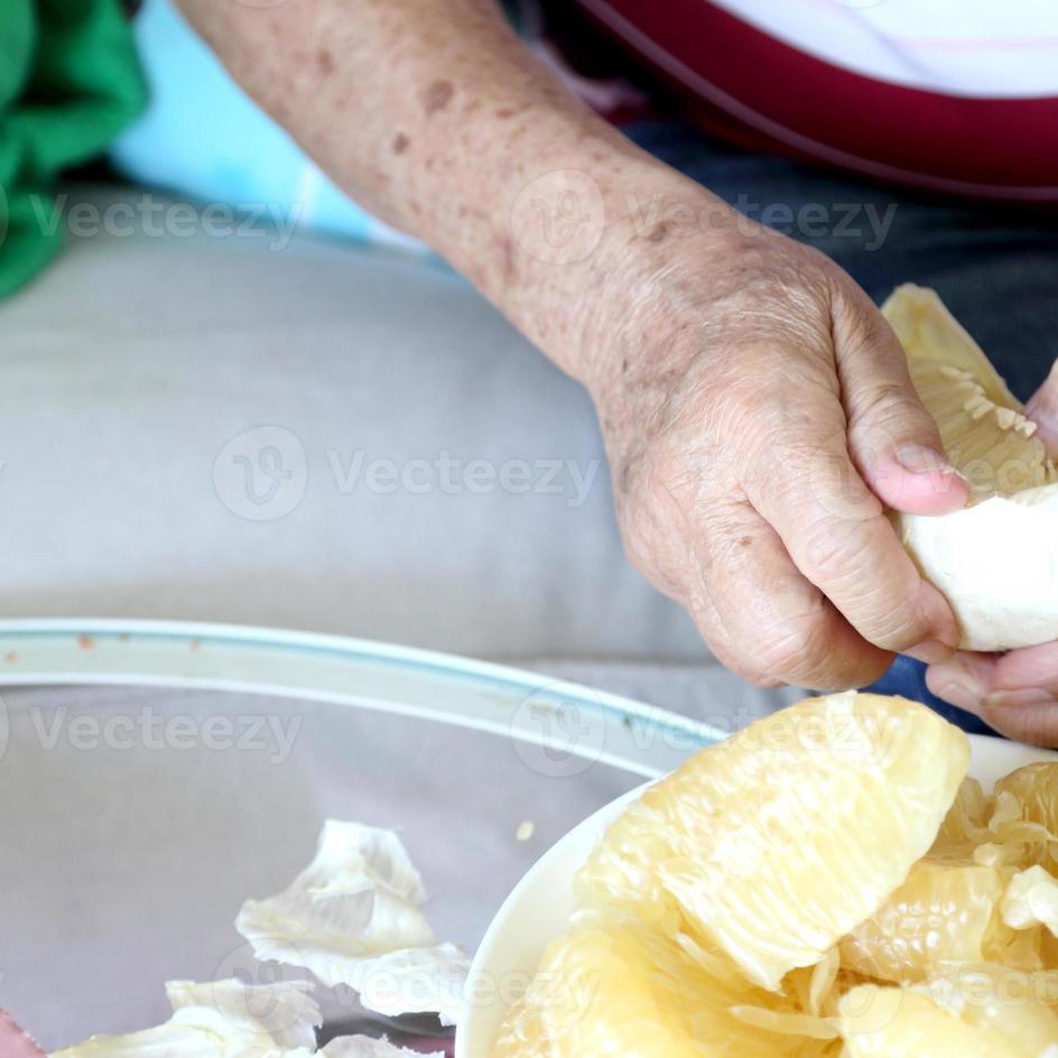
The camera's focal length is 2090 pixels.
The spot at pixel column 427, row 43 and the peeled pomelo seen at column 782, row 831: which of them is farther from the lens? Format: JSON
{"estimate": "spot at pixel column 427, row 43"}

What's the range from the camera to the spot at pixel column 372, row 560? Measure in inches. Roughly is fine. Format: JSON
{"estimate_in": 23}

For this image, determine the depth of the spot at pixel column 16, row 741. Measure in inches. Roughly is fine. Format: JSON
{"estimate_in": 20}

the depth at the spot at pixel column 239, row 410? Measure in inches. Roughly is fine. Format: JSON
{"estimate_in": 24}

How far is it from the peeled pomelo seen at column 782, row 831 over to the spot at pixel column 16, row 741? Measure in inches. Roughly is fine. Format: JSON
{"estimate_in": 8}

